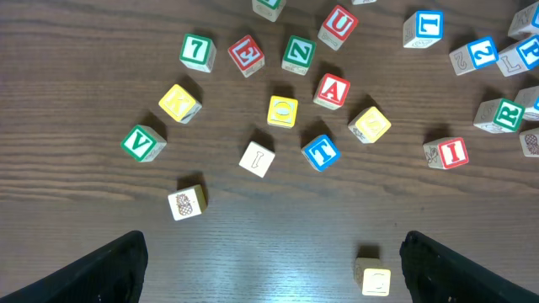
**Question:** Quick sanity check: is the yellow-topped cube at (178, 103) closer than 300 mm to the end effector tips? Reply YES or NO.
**Answer:** YES

**Question:** Give the horizontal offset in the image from the fingertips to the yellow block at (283, 105). Report lengths in millimetres.
**Answer:** 13 mm right, more or less.

**Question:** What is the forward (approach-axis) distance from the jaw tips to the pineapple block at (186, 200), in millimetres?
**Answer:** Something like 171 mm.

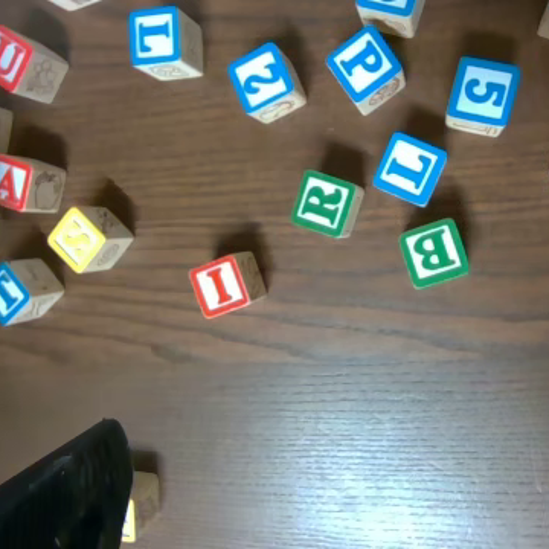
**Question:** Quick sanity check: is the yellow-topped cube at (90, 238) closer than 200 mm to the end effector tips? Reply YES or NO.
**Answer:** NO

